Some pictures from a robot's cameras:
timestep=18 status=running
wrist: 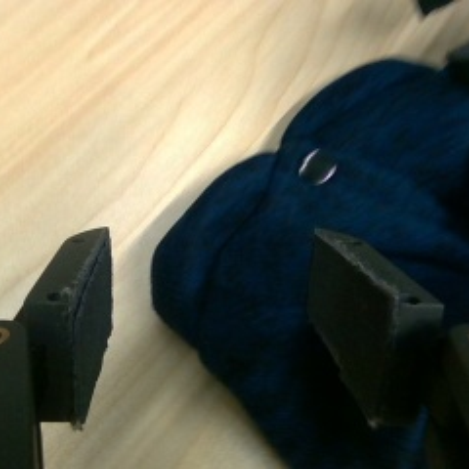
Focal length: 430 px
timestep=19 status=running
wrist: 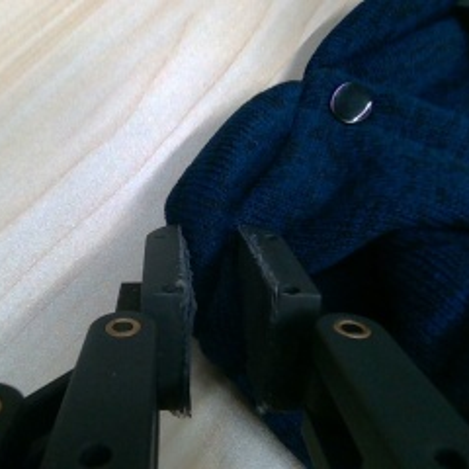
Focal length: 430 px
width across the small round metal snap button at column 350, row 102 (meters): 0.01
